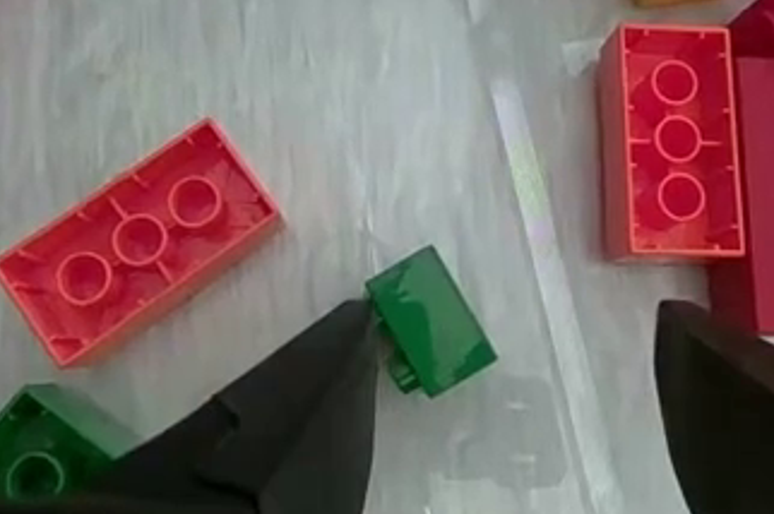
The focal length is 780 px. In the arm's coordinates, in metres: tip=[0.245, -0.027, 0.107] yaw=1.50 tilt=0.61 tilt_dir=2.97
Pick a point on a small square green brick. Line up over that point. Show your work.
Small square green brick: pixel (429, 320)
Going straight down, the gripper lands at: (454, 369)
Error right in the picture ~ -0.006 m
Error up in the picture ~ 0.011 m
Picture right, in the arm's axes = (cos(yaw), sin(yaw)) = (cos(1.50), sin(1.50)) = (0.071, 0.997)
Picture up, in the arm's axes = (-sin(yaw), cos(yaw)) = (-0.997, 0.071)
Move = error right * picture right + error up * picture up = -0.006 * (0.071, 0.997) + 0.011 * (-0.997, 0.071) = (-0.011, -0.005) m
New position = tip + move = (0.245, -0.027) + (-0.011, -0.005) = (0.234, -0.032) m
Length of the move = sqrt((-0.011)**2 + (-0.005)**2) = 0.012 m
Lined up already (within 0.02 m)? 0.012 < 0.02, so yes
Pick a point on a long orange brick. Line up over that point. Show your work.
Long orange brick: pixel (138, 236)
Going straight down, the gripper lands at: (454, 369)
Error right in the picture ~ -0.078 m
Error up in the picture ~ 0.033 m
Picture right, in the arm's axes = (cos(yaw), sin(yaw)) = (cos(1.50), sin(1.50)) = (0.071, 0.997)
Picture up, in the arm's axes = (-sin(yaw), cos(yaw)) = (-0.997, 0.071)
Move = error right * picture right + error up * picture up = -0.078 * (0.071, 0.997) + 0.033 * (-0.997, 0.071) = (-0.038, -0.075) m
New position = tip + move = (0.245, -0.027) + (-0.038, -0.075) = (0.207, -0.102) m
Length of the move = sqrt((-0.038)**2 + (-0.075)**2) = 0.084 m
Lined up already (within 0.02 m)? 0.084 >= 0.02, so no
